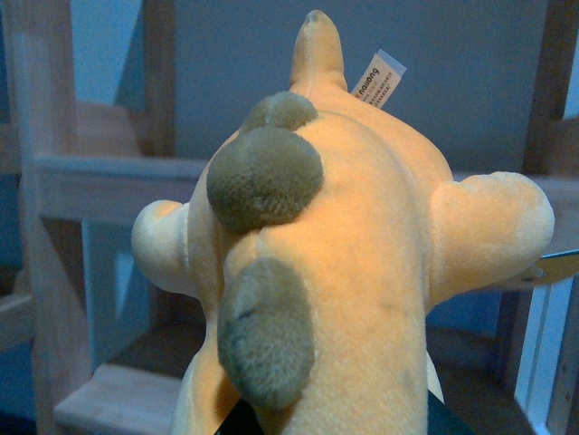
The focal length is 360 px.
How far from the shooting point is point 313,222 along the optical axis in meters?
0.074

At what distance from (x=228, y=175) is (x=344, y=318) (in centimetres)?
3.5

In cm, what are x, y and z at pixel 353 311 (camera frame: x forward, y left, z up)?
(6.9, -1.2, -1.7)

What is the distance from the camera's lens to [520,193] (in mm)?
133

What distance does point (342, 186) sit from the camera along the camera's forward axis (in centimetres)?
8.1

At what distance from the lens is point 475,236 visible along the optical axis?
126 millimetres

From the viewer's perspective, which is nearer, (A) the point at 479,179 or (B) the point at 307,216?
(B) the point at 307,216

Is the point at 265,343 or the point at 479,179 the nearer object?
the point at 265,343

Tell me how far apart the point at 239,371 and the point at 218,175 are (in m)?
0.037

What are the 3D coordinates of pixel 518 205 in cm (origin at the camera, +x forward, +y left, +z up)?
(13.0, -8.3, 0.6)

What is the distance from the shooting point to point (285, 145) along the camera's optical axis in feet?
0.239

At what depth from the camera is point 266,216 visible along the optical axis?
0.071 m

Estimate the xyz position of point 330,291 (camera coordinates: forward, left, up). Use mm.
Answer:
(70, -8, -13)

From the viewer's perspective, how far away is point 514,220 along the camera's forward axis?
0.127 metres

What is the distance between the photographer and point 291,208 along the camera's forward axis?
0.072 m

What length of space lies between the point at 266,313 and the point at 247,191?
0.023 meters

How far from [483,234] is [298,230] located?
85mm

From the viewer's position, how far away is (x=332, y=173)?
0.268 feet

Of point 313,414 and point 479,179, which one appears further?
point 479,179
